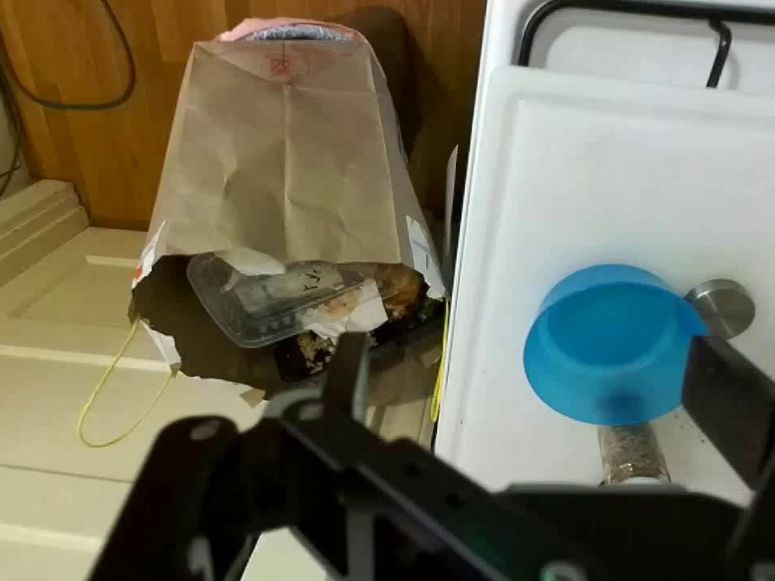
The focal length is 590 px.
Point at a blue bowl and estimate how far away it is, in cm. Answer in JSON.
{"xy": [614, 328], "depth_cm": 42.8}
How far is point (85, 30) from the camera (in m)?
1.381
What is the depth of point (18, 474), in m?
0.916
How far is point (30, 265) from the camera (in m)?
1.476
